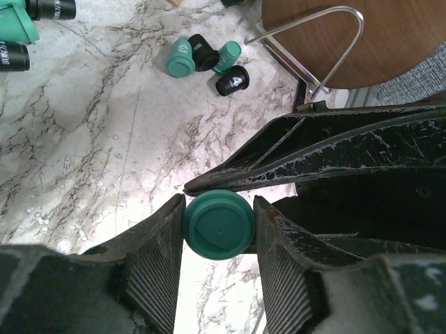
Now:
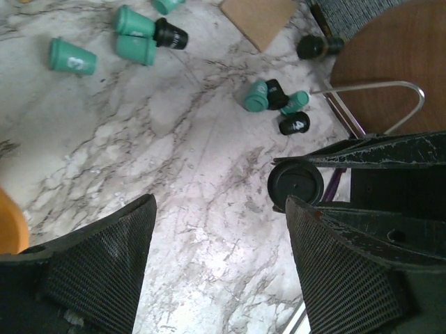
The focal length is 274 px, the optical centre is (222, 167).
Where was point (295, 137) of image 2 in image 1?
[238, 95]
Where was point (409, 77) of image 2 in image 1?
[345, 0]
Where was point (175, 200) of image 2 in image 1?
[107, 198]
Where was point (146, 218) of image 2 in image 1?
on the gripper
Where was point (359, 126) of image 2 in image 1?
[306, 69]
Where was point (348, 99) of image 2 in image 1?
[286, 40]
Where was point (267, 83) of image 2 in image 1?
[189, 40]
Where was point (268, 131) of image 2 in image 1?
[205, 96]
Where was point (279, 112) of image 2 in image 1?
[212, 71]
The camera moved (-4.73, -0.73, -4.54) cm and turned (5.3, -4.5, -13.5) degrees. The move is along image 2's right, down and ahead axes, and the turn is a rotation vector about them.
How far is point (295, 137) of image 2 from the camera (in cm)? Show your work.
Same point in image 1: (238, 95)
Lens distortion: small
Corrected for the turn = (238, 95) rotated by (-5.3, 4.5, 13.5) degrees = (272, 129)
Shift in x = 272 - 295 = -23 px
Pixels from centre = 272 - 222 = 50 px
Depth = (focal length * move right - pixels from centre * move ahead) / shift = (274 * (-4.73) - 50 * (-4.54)) / (-23) = (-1296.02 - (-227)) / (-23) = -1069.02 / (-23) = 46.5 cm
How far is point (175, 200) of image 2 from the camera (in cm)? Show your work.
Same point in image 1: (107, 198)
Lens distortion: small
Corrected for the turn = (107, 198) rotated by (-5.3, 4.5, 13.5) degrees = (124, 198)
Shift in x = 124 - 175 = -51 px
Pixels from centre = 124 - 222 = -98 px
Depth = (focal length * move right - pixels from centre * move ahead) / shift = (274 * (-4.73) - (-98) * (-4.54)) / (-51) = (-1296.02 - 444.92) / (-51) = -1740.94 / (-51) = 34.1 cm
